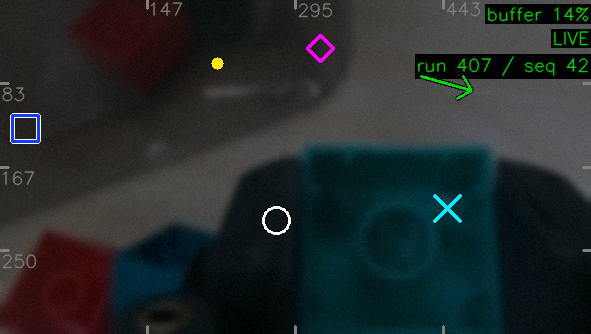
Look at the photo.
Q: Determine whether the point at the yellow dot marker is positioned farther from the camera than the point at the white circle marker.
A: Yes
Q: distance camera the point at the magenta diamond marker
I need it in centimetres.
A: 20.5 cm
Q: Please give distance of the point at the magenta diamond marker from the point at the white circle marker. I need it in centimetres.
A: 13.0 cm
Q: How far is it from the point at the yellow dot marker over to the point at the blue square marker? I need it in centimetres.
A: 5.7 cm
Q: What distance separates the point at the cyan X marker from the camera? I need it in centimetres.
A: 10.7 cm
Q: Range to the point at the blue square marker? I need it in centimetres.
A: 18.8 cm
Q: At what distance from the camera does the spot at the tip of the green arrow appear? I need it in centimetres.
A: 22.4 cm
